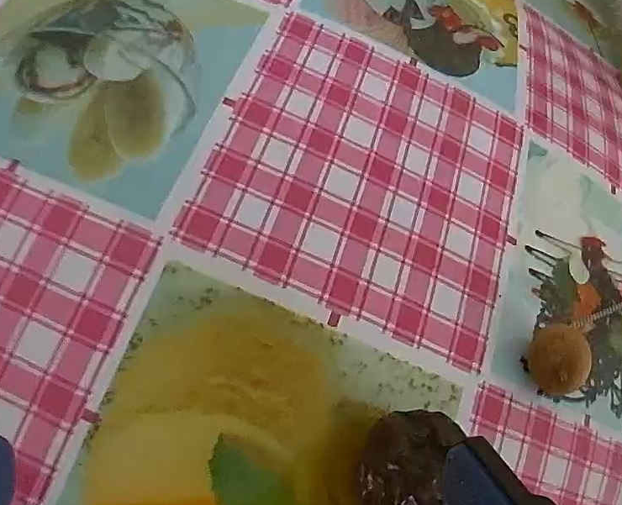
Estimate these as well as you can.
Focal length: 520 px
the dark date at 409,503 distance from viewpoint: 12.8 cm
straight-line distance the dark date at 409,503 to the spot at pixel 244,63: 16.9 cm
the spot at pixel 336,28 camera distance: 21.9 cm
